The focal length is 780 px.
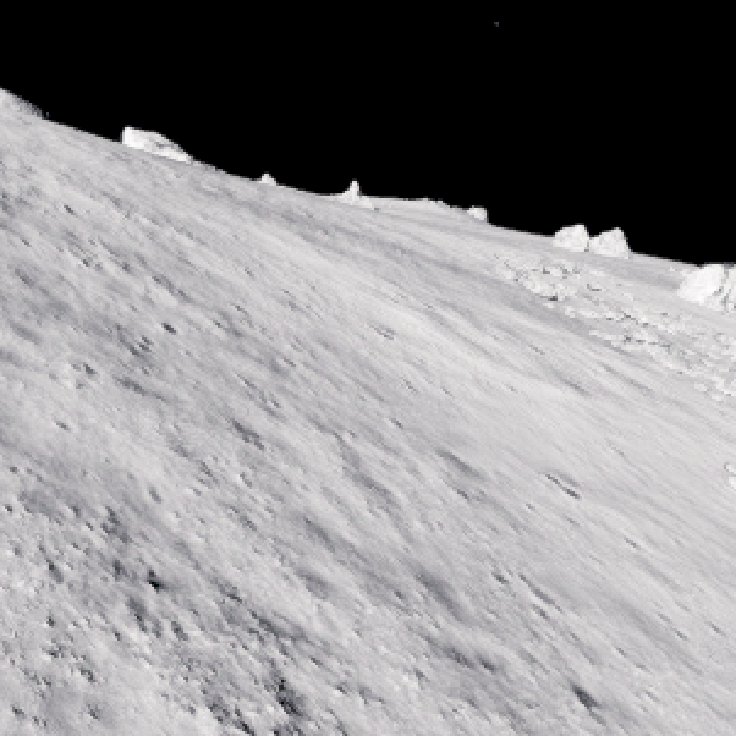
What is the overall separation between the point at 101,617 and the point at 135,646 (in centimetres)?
43

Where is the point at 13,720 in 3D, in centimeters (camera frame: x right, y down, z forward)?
(-267, 262, 622)

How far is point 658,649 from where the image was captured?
12023mm

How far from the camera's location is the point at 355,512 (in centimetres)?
1168

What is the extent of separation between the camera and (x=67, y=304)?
1368 centimetres

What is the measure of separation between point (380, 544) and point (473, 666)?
215cm

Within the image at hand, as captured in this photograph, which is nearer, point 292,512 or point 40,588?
point 40,588

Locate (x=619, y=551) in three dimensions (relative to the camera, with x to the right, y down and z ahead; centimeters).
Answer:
(452, 321, 1441)

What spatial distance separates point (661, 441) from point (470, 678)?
42.9 ft

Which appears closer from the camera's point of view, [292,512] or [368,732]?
[368,732]

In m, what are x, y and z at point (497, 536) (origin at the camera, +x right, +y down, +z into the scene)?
(2.10, 2.65, 12.96)

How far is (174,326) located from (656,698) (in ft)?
32.9

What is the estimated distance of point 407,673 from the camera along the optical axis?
899cm

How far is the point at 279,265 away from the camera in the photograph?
23054 millimetres

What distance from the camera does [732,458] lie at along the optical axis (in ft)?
70.2

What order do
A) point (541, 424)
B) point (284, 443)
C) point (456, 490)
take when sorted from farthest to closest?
point (541, 424) → point (456, 490) → point (284, 443)

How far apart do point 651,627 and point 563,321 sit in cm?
1788

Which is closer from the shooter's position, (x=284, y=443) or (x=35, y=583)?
(x=35, y=583)

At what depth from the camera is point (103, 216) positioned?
20338mm

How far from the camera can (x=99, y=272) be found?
1591 centimetres

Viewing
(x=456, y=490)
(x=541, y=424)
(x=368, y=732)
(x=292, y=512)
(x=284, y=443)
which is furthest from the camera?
(x=541, y=424)

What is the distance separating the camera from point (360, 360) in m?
17.8

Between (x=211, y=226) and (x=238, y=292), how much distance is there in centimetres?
667
